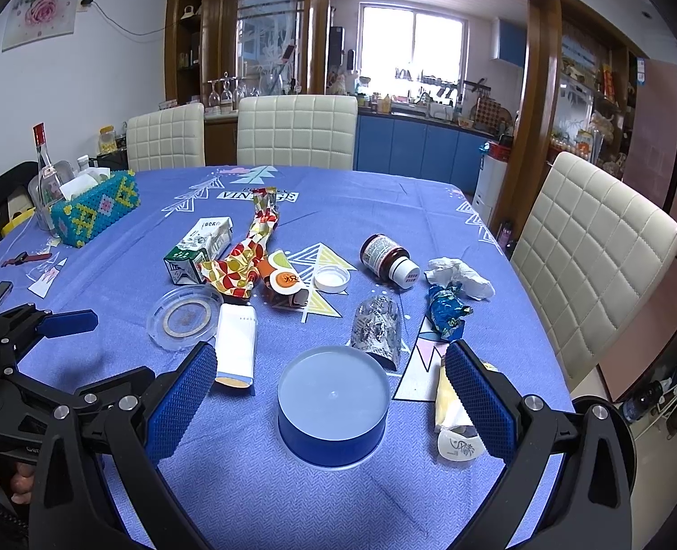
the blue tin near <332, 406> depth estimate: 15.5 centimetres
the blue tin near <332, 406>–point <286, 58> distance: 194.1 centimetres
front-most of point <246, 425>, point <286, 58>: point <246, 425>
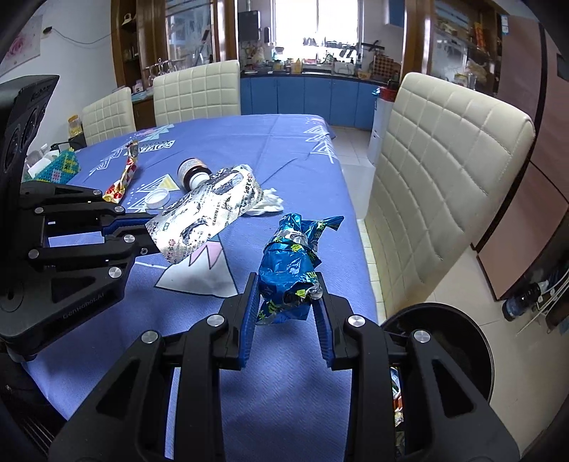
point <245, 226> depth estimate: 25.0 centimetres
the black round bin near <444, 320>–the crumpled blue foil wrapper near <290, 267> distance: 28.6 centimetres
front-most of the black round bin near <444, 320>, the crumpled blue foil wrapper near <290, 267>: the crumpled blue foil wrapper
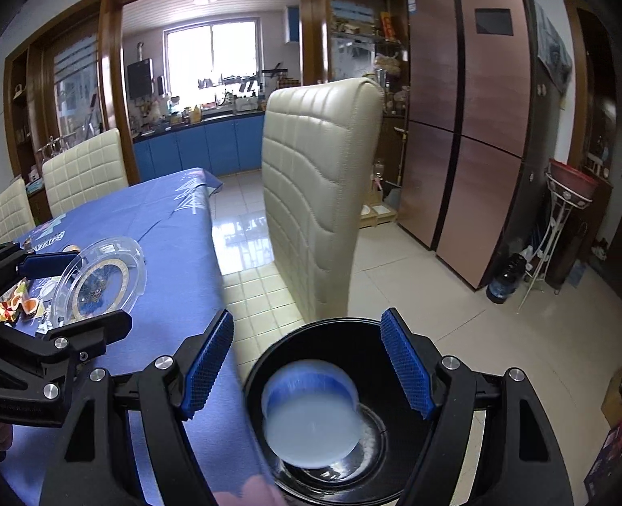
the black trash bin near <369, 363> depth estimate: 33.0 centimetres
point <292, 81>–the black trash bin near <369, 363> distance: 369.3 centimetres
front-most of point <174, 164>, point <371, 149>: point <371, 149>
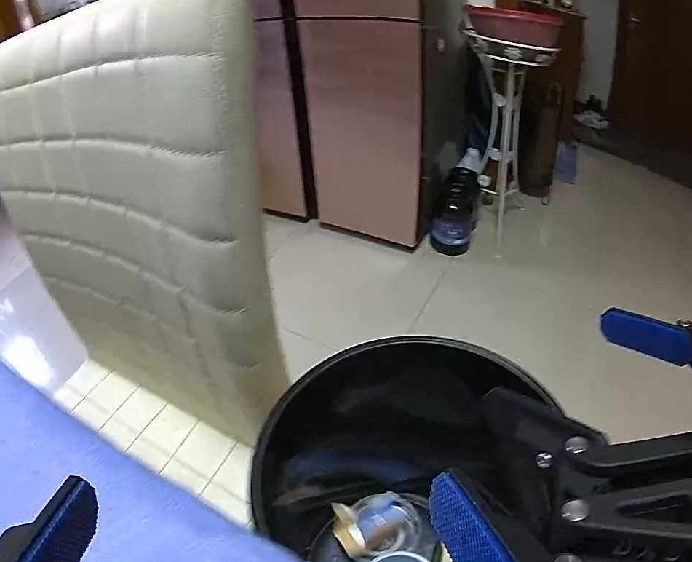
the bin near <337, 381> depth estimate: 32.5 centimetres
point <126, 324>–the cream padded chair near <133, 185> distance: 21.5 centimetres
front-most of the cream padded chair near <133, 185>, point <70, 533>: point <70, 533>
